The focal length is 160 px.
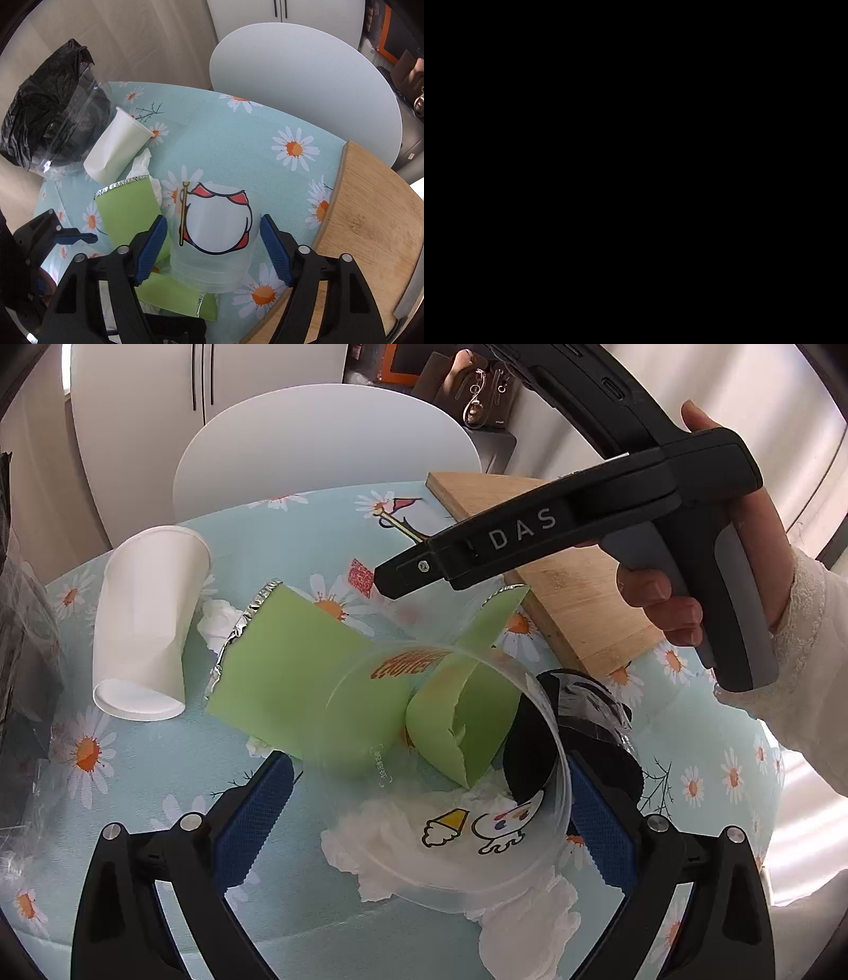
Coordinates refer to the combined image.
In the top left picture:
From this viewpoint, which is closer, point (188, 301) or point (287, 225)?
point (188, 301)

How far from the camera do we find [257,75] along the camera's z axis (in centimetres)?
24.9

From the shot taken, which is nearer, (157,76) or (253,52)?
(253,52)

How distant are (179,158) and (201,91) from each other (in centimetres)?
11.4

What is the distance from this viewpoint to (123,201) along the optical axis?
0.128m

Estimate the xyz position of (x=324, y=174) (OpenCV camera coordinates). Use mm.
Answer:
(120, -2, 143)

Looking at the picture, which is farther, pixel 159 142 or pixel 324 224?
pixel 159 142

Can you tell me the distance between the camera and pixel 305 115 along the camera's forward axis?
23.8 centimetres

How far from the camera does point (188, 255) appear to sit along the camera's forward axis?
0.091 meters

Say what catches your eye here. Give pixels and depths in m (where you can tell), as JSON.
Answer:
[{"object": "bamboo cutting board", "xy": [371, 211]}, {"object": "daisy-print tablecloth", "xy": [225, 148], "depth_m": 0.180}, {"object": "round white tabletop", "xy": [304, 87], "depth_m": 0.210}]

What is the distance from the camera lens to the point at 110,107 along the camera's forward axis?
23.1cm

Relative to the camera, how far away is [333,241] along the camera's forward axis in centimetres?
10.5

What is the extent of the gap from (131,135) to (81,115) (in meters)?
0.115

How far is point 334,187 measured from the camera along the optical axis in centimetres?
13.6

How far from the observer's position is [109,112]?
235 millimetres

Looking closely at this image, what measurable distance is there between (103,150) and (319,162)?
24.9 centimetres

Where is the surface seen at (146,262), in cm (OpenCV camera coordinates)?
(-3.5, 4.7, 7.5)

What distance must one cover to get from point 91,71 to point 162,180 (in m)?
0.233
